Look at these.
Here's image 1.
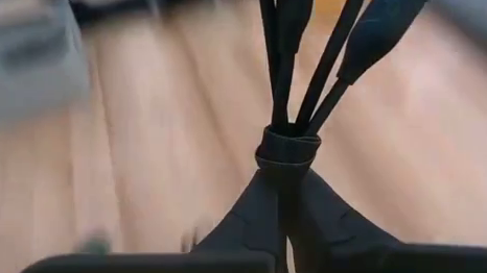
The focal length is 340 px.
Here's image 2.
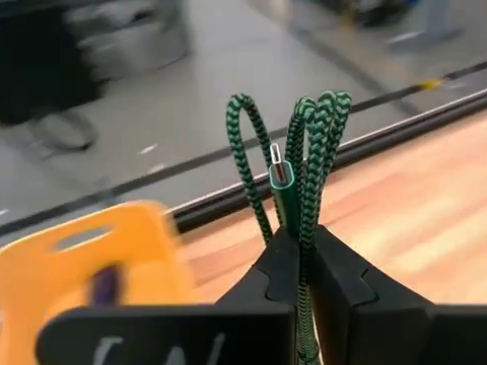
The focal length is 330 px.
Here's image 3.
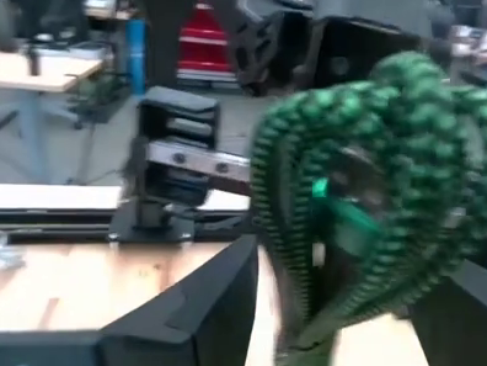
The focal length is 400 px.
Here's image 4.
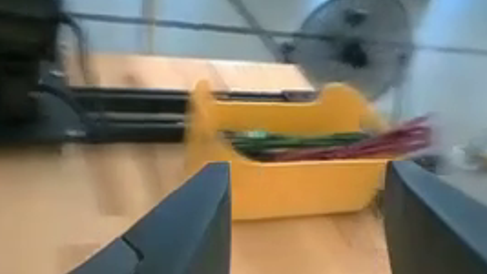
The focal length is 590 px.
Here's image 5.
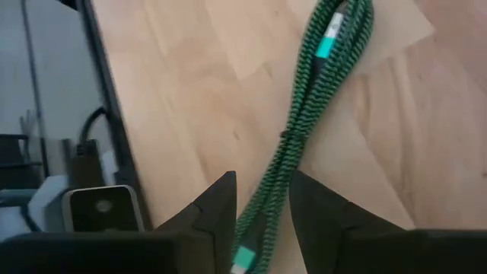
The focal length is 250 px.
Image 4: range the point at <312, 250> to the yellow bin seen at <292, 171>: 7.9 centimeters.
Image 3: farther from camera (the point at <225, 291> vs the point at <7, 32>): The point at <7, 32>.
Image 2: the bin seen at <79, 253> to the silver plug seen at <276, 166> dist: 26.8 centimeters.
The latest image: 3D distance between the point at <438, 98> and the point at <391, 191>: 4.5 centimeters.
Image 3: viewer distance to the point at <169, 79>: 52.7 centimeters.
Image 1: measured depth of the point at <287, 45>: 9.0 centimeters.
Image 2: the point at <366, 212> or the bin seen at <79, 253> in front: The bin seen at <79, 253>.
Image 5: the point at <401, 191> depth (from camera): 10.7 centimeters.
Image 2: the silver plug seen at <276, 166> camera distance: 9.7 centimeters.
